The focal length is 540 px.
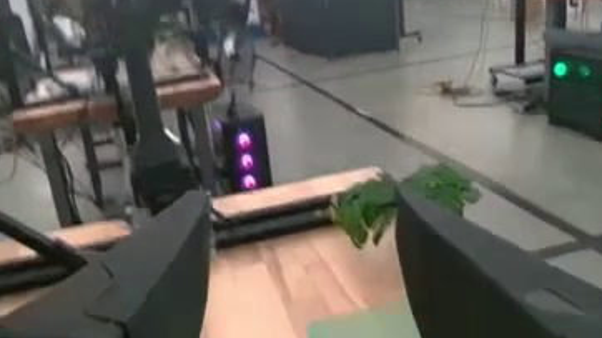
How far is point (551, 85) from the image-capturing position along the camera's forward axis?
3758mm

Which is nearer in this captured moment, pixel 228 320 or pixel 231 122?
pixel 228 320

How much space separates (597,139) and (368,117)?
61.44 inches

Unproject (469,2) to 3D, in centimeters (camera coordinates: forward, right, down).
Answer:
(572.7, 176.1, -175.9)

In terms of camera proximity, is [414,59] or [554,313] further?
[414,59]

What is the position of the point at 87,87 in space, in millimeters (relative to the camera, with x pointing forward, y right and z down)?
(2081, -863, -329)

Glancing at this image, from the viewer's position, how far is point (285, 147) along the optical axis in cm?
373.9

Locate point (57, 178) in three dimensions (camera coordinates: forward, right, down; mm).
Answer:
(2072, -975, 40)

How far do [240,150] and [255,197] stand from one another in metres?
1.972

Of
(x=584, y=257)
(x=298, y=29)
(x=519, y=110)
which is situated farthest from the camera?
(x=298, y=29)

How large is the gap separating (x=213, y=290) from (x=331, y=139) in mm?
3146

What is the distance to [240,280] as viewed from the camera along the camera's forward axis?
726 millimetres

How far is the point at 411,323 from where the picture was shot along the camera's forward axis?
56.3 cm

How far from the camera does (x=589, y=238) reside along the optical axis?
92.85 inches

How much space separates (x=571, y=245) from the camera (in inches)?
91.16

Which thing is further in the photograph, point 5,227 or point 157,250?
point 5,227

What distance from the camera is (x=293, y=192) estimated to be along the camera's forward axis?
959 mm

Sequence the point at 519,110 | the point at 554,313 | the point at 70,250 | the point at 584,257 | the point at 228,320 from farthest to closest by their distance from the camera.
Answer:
the point at 519,110
the point at 584,257
the point at 70,250
the point at 228,320
the point at 554,313

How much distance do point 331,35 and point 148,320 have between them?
226.13 inches

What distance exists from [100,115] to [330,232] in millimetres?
1411

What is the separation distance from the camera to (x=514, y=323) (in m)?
0.071

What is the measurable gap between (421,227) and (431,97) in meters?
4.807

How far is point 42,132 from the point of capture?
6.280 ft
